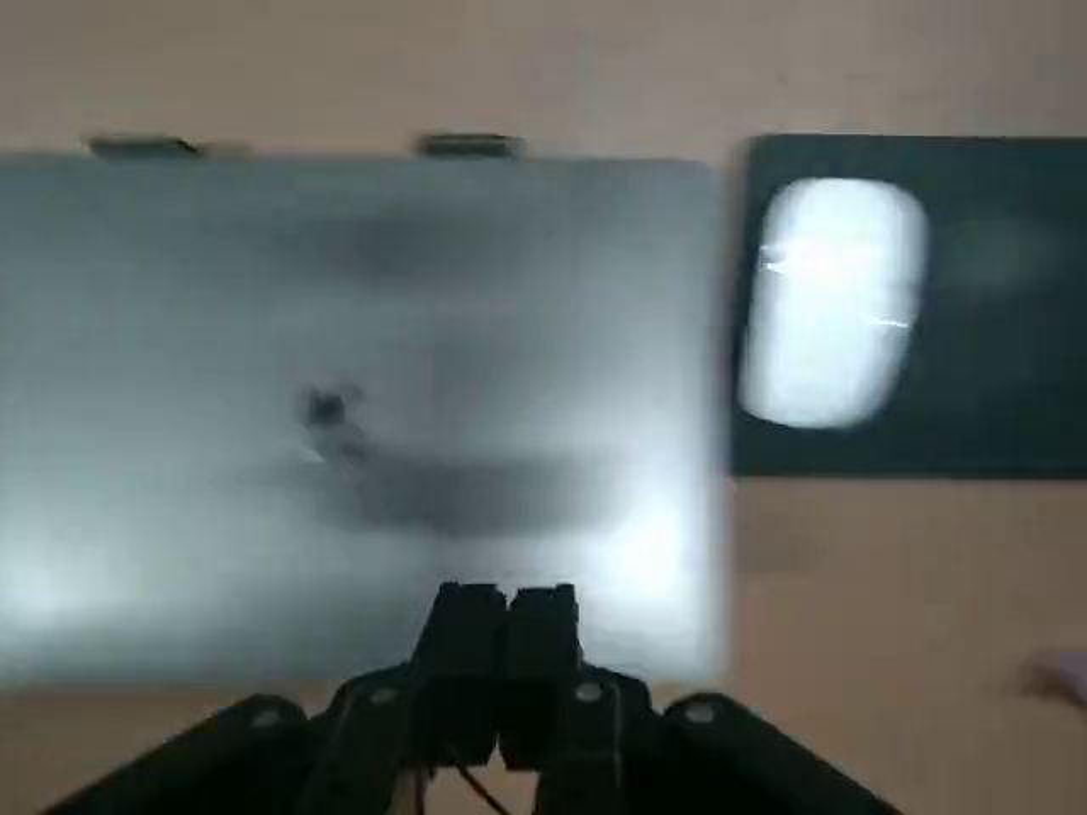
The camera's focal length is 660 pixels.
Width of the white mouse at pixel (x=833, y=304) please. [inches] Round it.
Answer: About 3 in.
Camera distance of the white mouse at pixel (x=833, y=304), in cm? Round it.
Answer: About 29 cm.
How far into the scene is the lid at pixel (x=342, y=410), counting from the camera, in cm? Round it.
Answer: About 26 cm.
